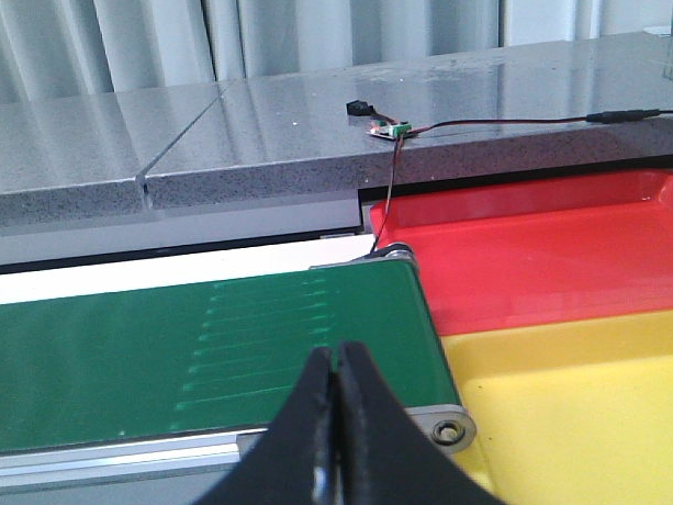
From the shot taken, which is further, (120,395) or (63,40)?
(63,40)

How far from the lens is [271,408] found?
275 millimetres

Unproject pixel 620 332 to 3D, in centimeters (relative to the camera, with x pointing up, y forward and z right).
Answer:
(-5.3, 36.8, 19.0)

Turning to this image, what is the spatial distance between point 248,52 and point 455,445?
101.5 centimetres

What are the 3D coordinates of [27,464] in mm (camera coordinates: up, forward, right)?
(-104, 267, -151)

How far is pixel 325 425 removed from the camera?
8.3cm

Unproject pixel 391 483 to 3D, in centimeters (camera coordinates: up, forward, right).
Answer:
(-2.8, 6.7, 0.7)

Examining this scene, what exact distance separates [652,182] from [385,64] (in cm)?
62.4

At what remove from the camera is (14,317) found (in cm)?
38.2

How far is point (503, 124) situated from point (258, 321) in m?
0.380

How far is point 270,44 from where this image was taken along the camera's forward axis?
1142mm

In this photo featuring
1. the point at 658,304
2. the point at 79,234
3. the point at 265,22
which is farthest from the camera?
the point at 265,22

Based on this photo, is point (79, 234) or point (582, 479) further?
point (79, 234)

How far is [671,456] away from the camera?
1.000 ft

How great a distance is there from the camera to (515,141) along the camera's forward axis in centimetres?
54.8

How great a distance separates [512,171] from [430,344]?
32.1 centimetres

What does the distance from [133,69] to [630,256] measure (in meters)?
1.031

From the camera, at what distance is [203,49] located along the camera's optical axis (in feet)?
3.670

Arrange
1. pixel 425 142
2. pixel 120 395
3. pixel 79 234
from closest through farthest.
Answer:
pixel 120 395 → pixel 425 142 → pixel 79 234

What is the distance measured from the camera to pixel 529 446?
320 mm

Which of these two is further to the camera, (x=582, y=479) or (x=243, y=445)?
(x=582, y=479)

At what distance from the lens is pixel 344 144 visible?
0.591m

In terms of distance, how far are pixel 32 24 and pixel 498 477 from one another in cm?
123.6
